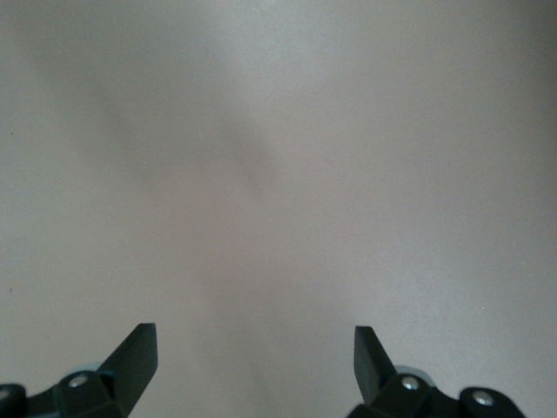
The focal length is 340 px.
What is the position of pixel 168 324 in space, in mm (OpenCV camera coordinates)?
(-111, 113, 331)

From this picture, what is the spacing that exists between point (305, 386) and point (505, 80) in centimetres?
33.4

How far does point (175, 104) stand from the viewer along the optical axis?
306mm

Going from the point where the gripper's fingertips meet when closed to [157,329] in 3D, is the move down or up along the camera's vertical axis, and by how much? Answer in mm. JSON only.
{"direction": "down", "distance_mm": 59}

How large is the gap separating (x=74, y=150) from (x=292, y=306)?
0.838ft

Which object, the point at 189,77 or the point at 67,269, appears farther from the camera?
the point at 67,269

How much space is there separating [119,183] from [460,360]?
0.365m

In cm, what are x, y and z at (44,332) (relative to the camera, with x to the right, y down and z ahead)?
(-24.1, 12.5, 34.1)

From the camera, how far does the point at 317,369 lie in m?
0.327

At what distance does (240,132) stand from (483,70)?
217 millimetres

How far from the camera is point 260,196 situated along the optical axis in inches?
12.25

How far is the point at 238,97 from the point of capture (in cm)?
30.2

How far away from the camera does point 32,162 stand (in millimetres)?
321

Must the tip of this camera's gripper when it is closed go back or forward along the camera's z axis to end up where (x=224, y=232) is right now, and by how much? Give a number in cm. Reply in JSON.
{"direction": "forward", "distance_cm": 15.3}

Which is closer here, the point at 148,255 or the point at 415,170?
the point at 415,170

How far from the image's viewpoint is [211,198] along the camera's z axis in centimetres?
31.4

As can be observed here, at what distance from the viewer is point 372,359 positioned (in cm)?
11.9

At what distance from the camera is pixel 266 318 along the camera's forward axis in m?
0.324

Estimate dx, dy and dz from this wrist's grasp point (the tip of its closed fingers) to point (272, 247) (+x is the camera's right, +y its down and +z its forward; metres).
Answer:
(0.003, -0.025, 0.152)

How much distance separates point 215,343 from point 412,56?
0.322m

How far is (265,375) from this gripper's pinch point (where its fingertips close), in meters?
0.197

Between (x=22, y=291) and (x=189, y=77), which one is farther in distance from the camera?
(x=22, y=291)

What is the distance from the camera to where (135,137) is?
1.023ft

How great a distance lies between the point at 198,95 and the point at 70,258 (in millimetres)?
204

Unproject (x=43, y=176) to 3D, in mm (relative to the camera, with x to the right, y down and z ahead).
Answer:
(-229, -33, 322)
